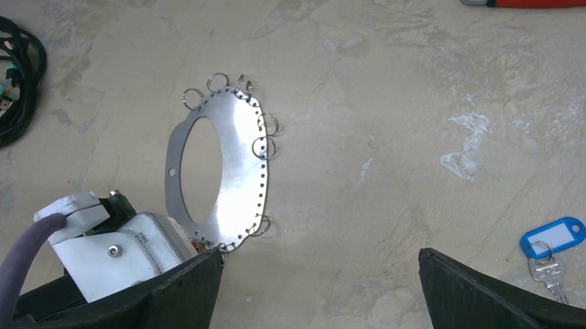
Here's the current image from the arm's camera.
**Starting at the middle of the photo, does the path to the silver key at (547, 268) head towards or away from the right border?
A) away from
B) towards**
B

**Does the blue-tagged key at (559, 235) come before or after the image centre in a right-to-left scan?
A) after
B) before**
B

